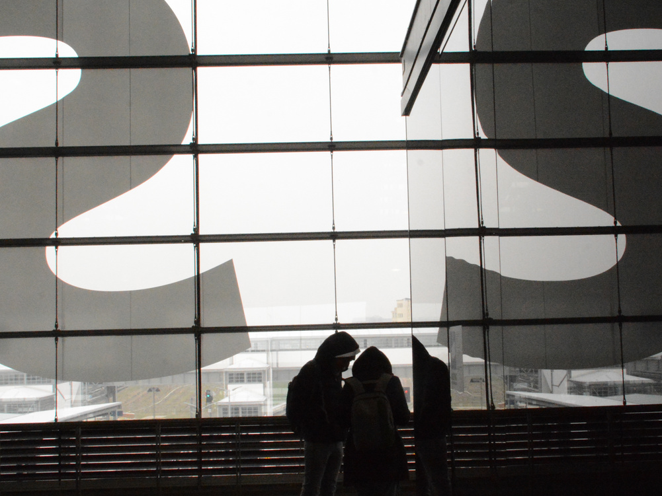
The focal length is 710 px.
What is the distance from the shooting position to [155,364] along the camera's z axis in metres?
8.99

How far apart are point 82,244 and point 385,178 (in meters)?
3.95

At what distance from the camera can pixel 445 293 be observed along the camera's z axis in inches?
113

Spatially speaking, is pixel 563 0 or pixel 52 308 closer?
pixel 563 0

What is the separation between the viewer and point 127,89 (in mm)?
9204

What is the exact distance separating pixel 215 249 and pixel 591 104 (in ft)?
27.1

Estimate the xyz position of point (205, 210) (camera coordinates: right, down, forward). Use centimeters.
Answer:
(-161, -48, 917)

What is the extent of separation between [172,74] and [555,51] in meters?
8.56

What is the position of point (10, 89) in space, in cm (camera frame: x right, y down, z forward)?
(-409, -203, 925)

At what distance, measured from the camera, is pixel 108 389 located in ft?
29.4

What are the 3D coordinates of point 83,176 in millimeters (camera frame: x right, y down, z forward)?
(-3128, -911, 9106)

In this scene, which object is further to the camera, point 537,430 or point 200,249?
point 200,249

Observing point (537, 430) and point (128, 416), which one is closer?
point (537, 430)

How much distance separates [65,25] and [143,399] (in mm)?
4935

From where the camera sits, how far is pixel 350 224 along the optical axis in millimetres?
9176

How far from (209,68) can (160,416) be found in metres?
4.50

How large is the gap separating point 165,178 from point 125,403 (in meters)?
2.88

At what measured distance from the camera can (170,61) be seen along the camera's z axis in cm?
926

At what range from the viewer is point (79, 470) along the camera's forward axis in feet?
25.7

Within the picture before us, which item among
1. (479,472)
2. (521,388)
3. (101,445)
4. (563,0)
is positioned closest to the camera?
(563,0)

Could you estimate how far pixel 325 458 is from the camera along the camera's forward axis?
17.0 ft

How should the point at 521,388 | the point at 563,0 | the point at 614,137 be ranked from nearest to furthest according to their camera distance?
the point at 614,137
the point at 563,0
the point at 521,388

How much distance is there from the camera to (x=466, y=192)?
7.41ft
